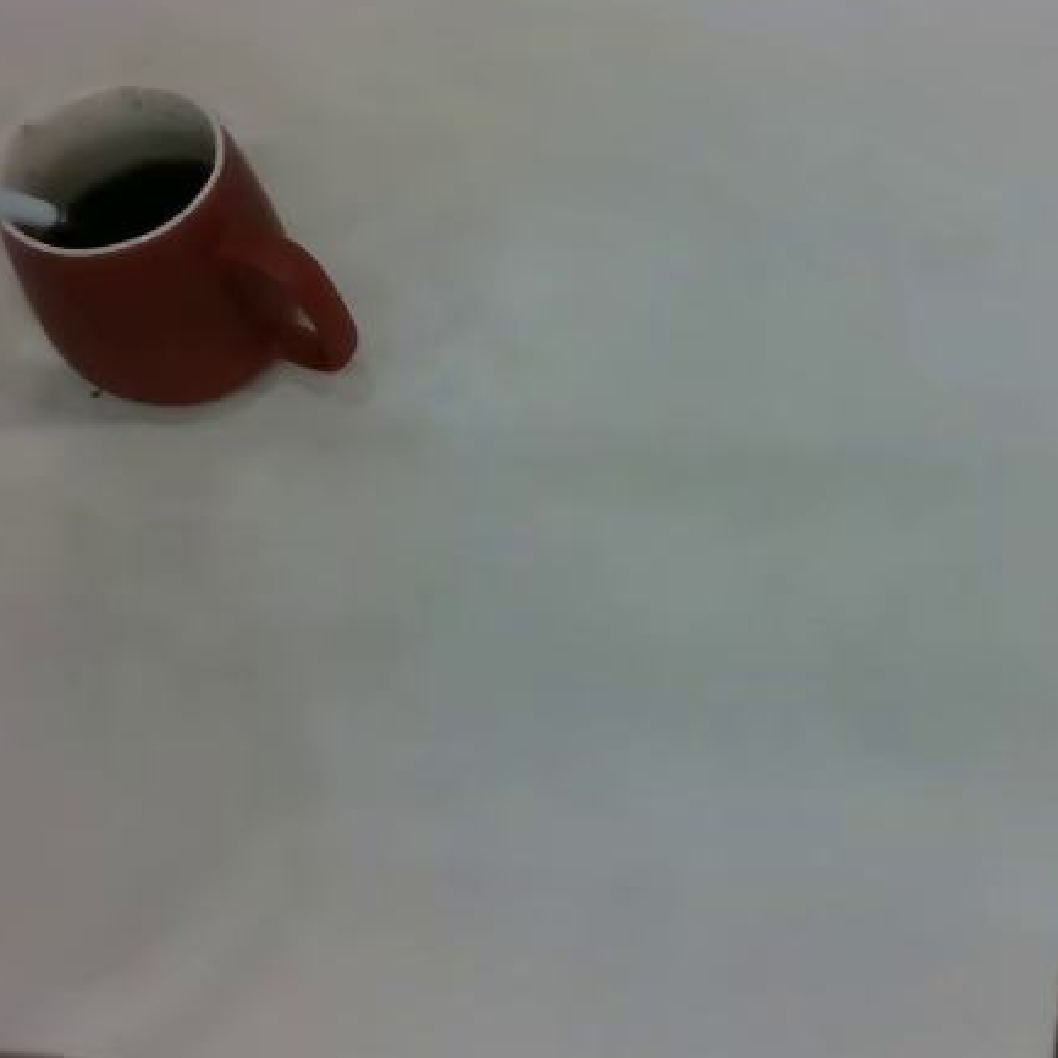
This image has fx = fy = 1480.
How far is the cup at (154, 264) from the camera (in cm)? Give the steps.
Real size ~ 9.0 cm
Edge pixels: (49, 337), (262, 190)
Apparent size = sqrt((262 - 49)**2 + (337 - 190)**2) = 259 px
Depth = focal length * real size / apparent size = 1480 * 9.0 / 259 = 51.4 cm
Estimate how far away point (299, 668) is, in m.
0.52
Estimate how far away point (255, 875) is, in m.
0.48
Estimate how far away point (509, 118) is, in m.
0.65
